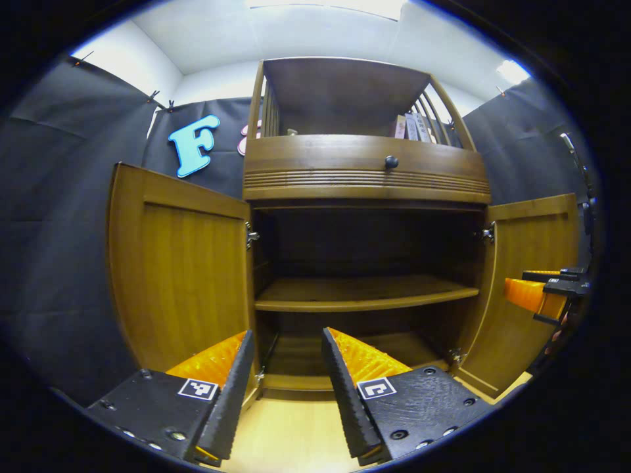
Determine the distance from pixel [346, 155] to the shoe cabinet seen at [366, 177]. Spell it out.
two inches
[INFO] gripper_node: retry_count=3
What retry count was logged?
3 retries
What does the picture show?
A fisheye view past a gripper's orange and black fingers shows a wooden cabinet with both doors open and empty shelves inside.
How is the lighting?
The room is lit from above, but the cabinet's interior is dark.
